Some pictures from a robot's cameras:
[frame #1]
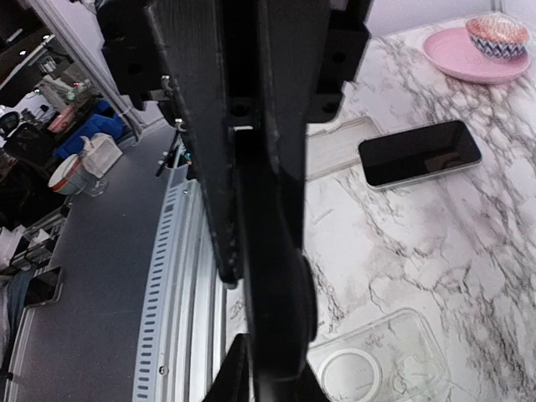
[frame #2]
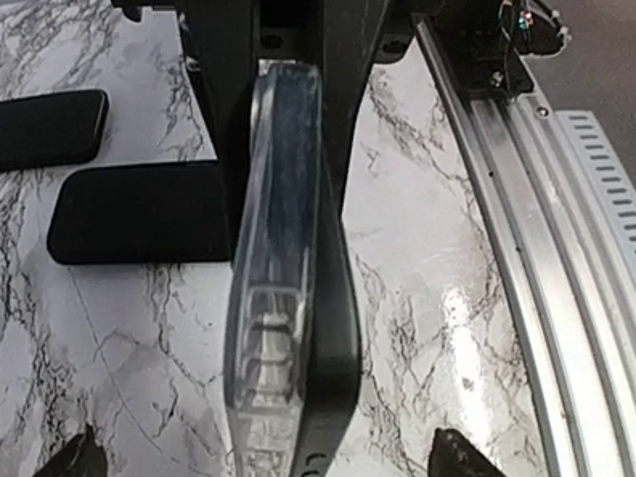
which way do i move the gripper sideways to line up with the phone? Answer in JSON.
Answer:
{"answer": "left"}
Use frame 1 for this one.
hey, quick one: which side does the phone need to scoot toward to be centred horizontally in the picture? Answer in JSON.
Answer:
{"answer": "left"}
